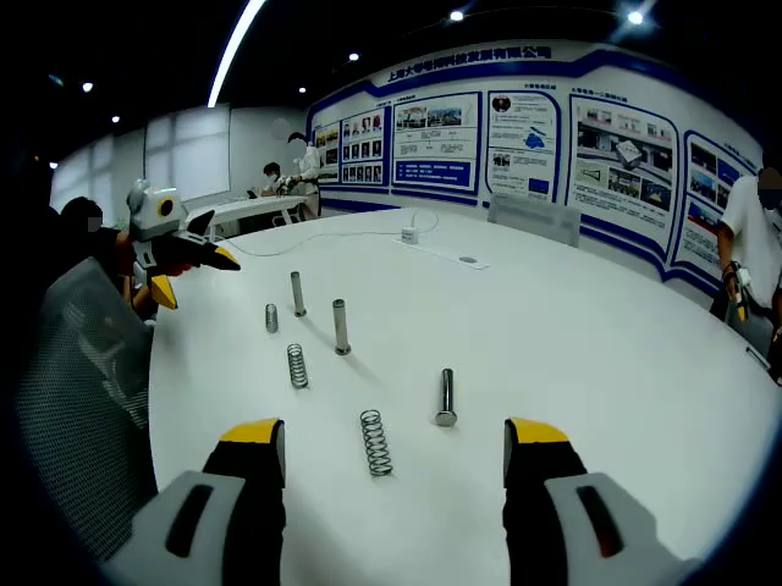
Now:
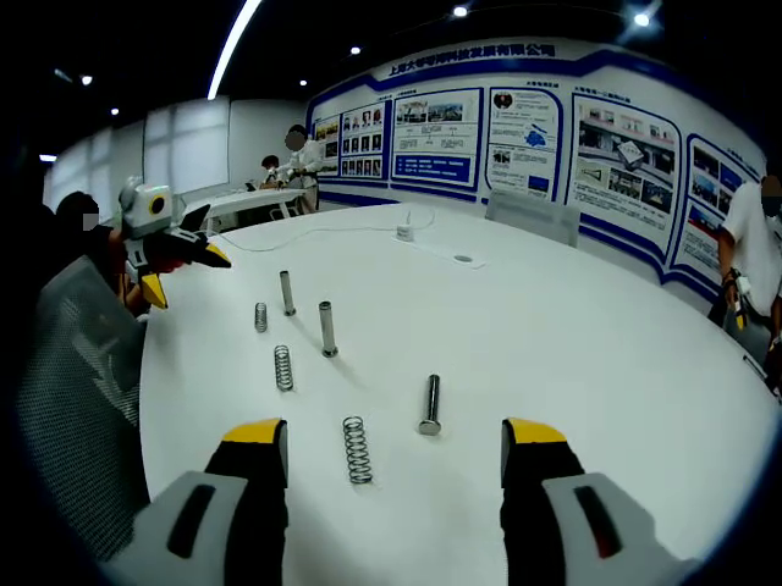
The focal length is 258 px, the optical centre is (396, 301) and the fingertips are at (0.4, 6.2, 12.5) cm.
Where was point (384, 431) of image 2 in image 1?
[401, 424]
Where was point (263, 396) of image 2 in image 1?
[270, 394]
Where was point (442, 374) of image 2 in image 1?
[454, 368]
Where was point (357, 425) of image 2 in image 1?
[375, 418]
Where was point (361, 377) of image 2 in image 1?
[374, 374]
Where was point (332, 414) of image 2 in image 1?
[348, 409]
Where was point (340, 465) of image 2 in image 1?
[358, 458]
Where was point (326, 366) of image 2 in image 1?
[340, 364]
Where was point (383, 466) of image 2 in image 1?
[401, 458]
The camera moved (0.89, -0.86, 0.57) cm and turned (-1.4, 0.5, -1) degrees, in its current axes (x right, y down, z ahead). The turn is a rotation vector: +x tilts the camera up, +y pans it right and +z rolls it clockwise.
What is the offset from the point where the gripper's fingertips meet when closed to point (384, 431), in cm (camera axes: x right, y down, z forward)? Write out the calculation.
Match in image 1: (401, 424)
Lens distortion: too large to triangulate
Estimated depth ≈ 18.0 cm
Right of the camera ≈ -0.9 cm
Down from the camera ≈ 10.0 cm
Offset = (right, down, depth) - fingertips = (-0.9, 10.0, 18.0) - (0.4, 6.2, 12.5) = (-1.3, 3.8, 5.5) cm
Would closing now pinch that exact spot? no
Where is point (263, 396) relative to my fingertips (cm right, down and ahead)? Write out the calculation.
Match in image 1: (270, 394)
Lens distortion: too large to triangulate
Estimated depth ≈ 19.5 cm
Right of the camera ≈ -11.7 cm
Down from the camera ≈ 8.4 cm
Offset = (right, down, depth) - fingertips = (-11.7, 8.4, 19.5) - (0.4, 6.2, 12.5) = (-12.1, 2.2, 7.0) cm
Would closing now pinch that exact spot? no
